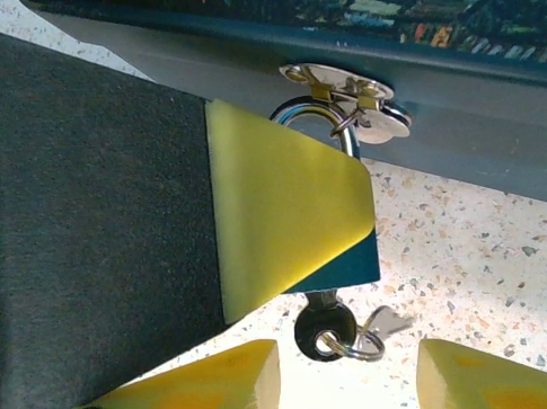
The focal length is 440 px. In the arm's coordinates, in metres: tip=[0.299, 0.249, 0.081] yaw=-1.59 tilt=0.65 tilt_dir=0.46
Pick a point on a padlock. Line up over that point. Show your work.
Padlock: pixel (299, 114)
Spot straight below the gripper: (412, 313)
Gap right in the picture ≈ -0.009 m
Gap up in the picture ≈ 0.054 m
Picture right, in the arm's axes = (cos(yaw), sin(yaw)) = (cos(-1.59), sin(-1.59)) = (-0.019, -1.000)
Picture up, in the arm's axes = (-sin(yaw), cos(yaw)) = (1.000, -0.019)
Move = gap right · picture right + gap up · picture up = -0.009 · (-0.019, -1.000) + 0.054 · (1.000, -0.019) = (0.054, 0.008) m
Target = tip + move = (0.299, 0.249) + (0.054, 0.008) = (0.353, 0.257) m
Distance to move = √(0.054² + 0.008²) = 0.055 m
Lined up before moving (within 0.02 m)? 0.055 ≥ 0.02, so no
